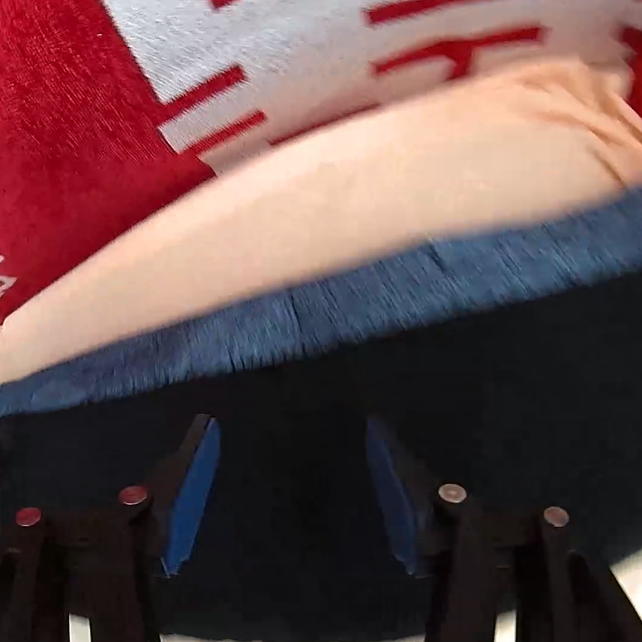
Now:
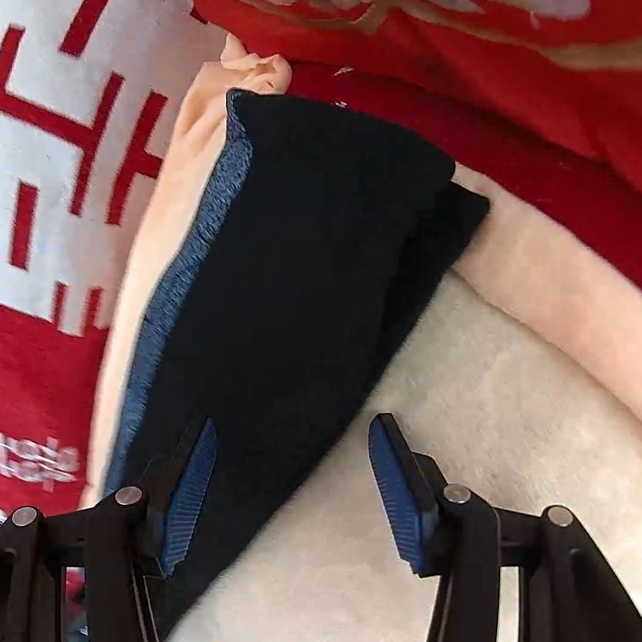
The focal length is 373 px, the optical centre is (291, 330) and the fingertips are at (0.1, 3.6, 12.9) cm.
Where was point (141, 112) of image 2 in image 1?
[522, 25]
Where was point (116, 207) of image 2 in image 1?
[399, 61]
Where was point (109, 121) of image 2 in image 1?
out of view
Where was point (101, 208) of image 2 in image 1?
[391, 47]
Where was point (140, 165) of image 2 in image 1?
[462, 56]
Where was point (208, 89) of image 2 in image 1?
[573, 81]
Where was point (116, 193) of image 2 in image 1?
[419, 50]
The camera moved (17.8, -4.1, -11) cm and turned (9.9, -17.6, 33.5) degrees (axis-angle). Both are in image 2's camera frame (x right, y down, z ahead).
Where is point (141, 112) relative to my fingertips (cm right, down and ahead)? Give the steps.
Same point in image 1: (522, 25)
Lens distortion: too large to triangulate
Depth by eye: about 24.2 cm
Right of the camera: about -11.9 cm
Down from the camera: about -17.3 cm
From the fingertips = (right, down, depth) - fingertips = (-11.9, -17.3, 24.2) - (0.1, 3.6, 12.9) = (-12.0, -20.9, 11.3) cm
Between the fingers? no
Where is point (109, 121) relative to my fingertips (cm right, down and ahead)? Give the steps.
Same point in image 1: out of view, so can't triangulate
Depth by eye: about 23.4 cm
Right of the camera: about -14.3 cm
Down from the camera: about -16.4 cm
From the fingertips = (right, down, depth) - fingertips = (-14.3, -16.4, 23.4) - (0.1, 3.6, 12.9) = (-14.4, -20.0, 10.5) cm
Between the fingers? no
